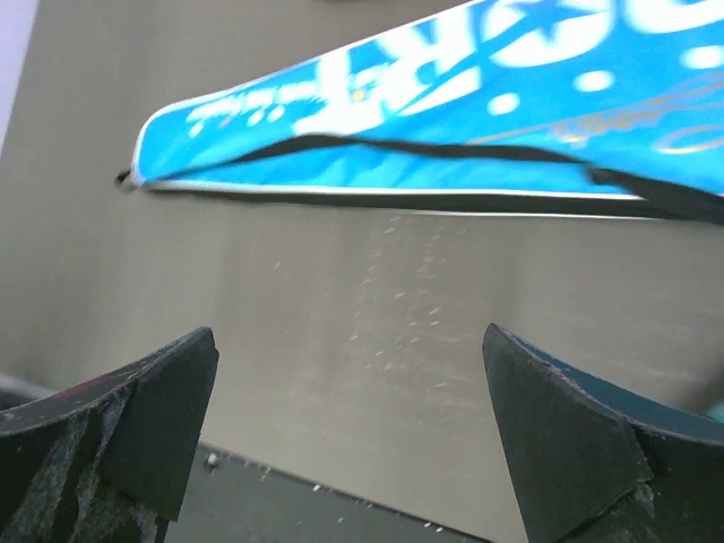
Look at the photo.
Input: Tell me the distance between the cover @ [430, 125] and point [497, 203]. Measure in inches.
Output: approx 3.4in
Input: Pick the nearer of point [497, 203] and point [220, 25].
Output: Looks like point [497, 203].
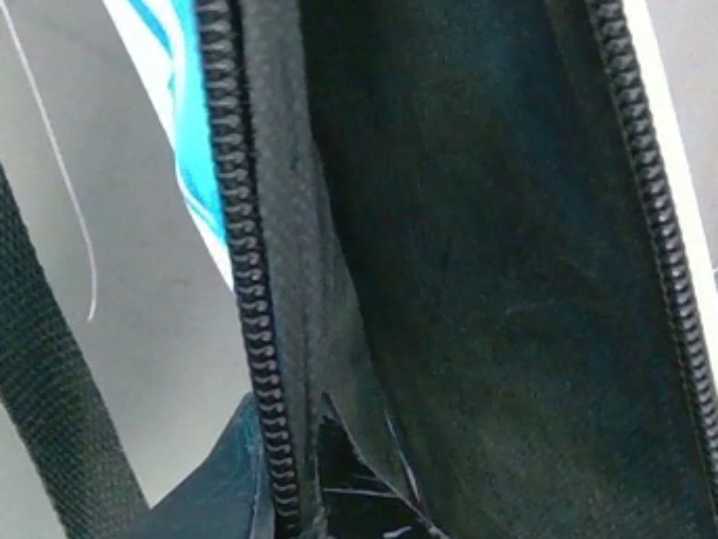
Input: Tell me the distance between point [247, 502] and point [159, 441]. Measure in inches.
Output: approx 9.7in
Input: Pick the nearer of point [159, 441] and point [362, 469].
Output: Looks like point [362, 469].
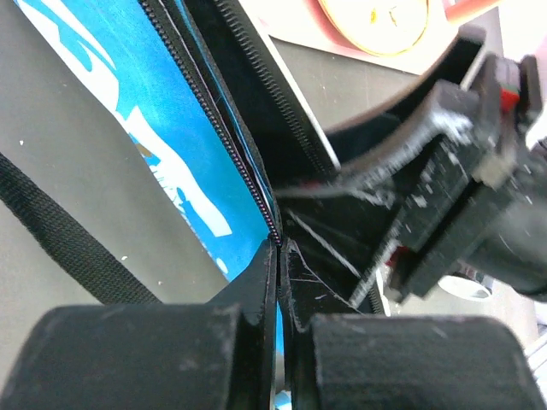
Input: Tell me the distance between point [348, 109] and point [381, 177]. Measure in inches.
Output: approx 12.0in
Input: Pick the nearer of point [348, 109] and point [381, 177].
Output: Looks like point [381, 177].
